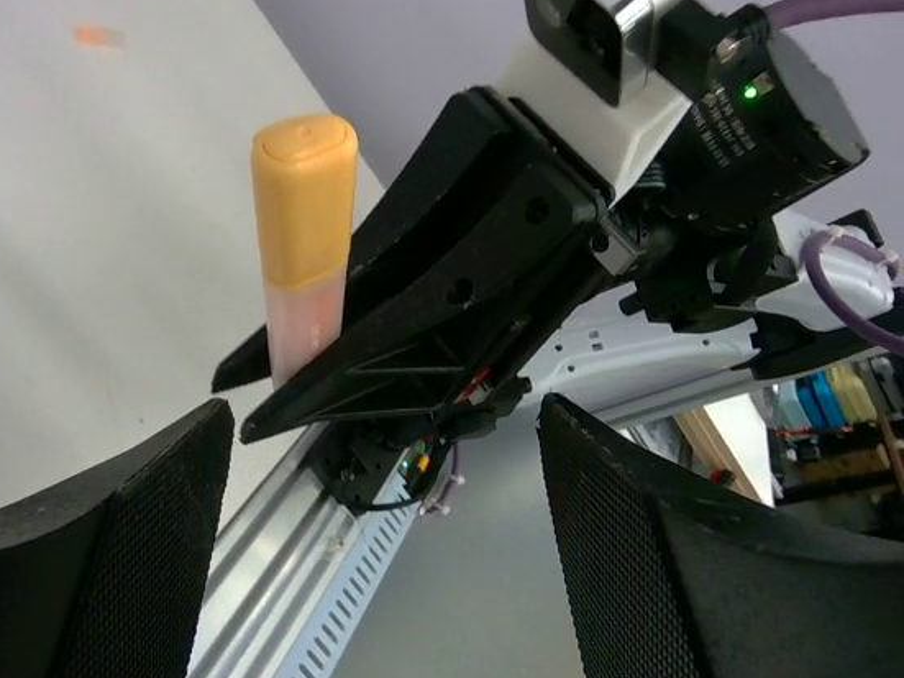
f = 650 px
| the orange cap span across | 22 millimeters |
